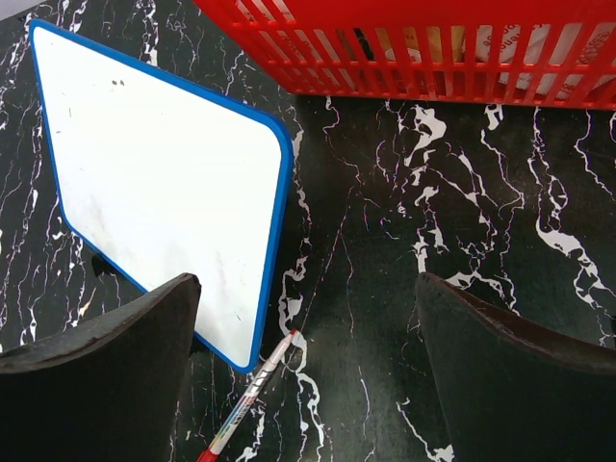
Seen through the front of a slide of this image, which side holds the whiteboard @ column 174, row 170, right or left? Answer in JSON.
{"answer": "left"}

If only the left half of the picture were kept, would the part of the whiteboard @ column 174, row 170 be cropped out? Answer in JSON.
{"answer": "no"}

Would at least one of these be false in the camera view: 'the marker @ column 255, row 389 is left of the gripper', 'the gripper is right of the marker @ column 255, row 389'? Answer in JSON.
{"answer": "no"}

